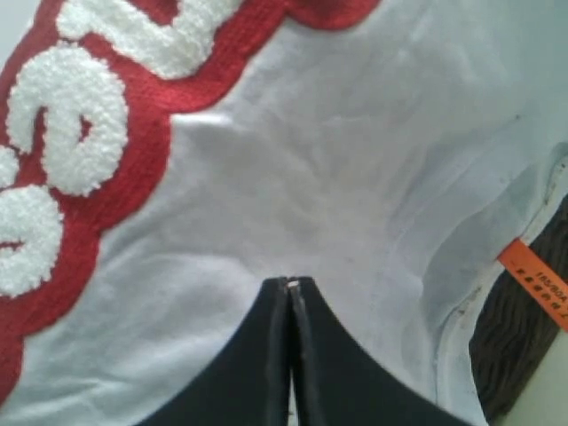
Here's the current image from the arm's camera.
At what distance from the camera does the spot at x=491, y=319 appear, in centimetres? 28.2cm.
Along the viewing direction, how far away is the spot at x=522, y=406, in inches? Looks like 12.9in.
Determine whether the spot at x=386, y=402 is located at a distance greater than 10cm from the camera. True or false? false
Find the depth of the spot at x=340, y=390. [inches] Roughly 2.6in.
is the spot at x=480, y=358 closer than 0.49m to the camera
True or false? true
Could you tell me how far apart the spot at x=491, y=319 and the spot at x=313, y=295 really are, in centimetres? They're about 22.6cm apart.
